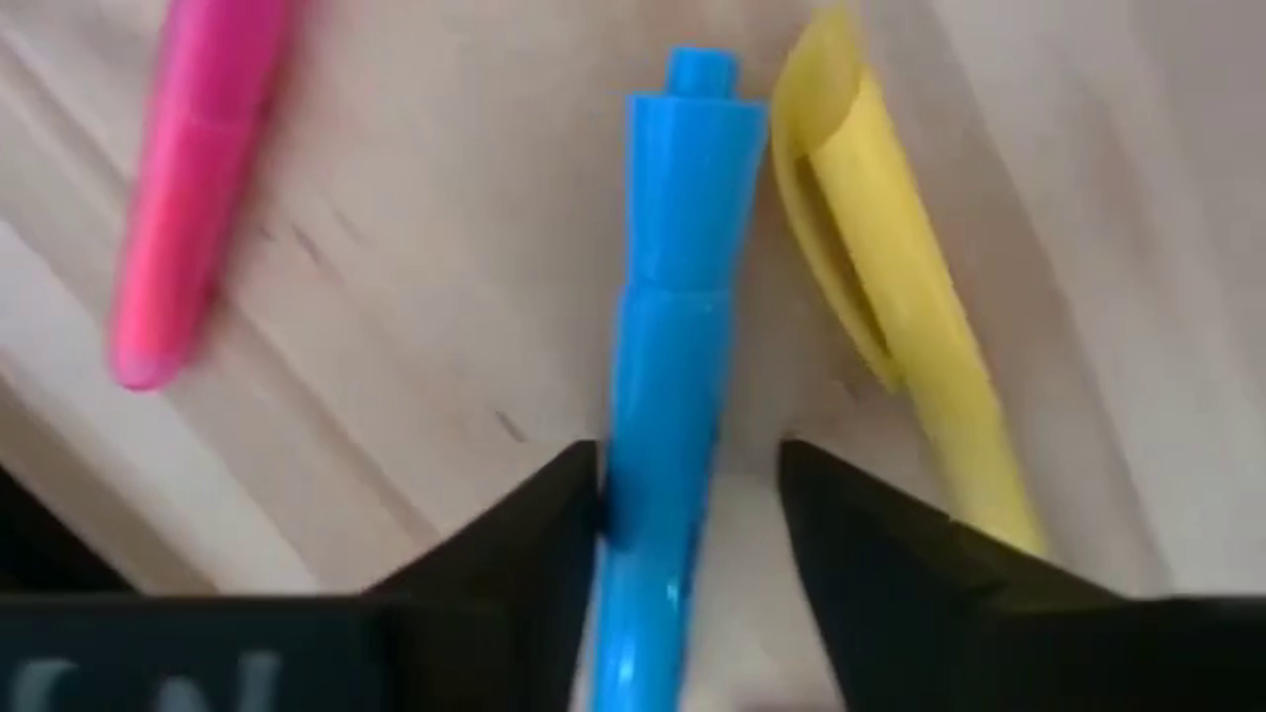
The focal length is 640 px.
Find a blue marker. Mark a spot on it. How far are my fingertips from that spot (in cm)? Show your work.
Where the fingertips would meet: at (697, 473), depth: about 11.0 cm
Blue marker: at (673, 297), depth: about 8.7 cm
Forward = object depth - fingertip depth = 8.7 - 11.0 = -2.3 cm
Right of the fingertips: about -0.5 cm
Down from the fingertips: about -2.8 cm
Total distance = sqrt(forward^2 + right^2 + down^2) = sqrt((-2.3)^2 + (-0.5)^2 + (-2.8)^2) = 3.7 cm
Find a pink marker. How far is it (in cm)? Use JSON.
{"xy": [188, 180], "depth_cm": 9.5}
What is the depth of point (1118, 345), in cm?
10.0
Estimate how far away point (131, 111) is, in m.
0.101
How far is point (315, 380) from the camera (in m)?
0.116
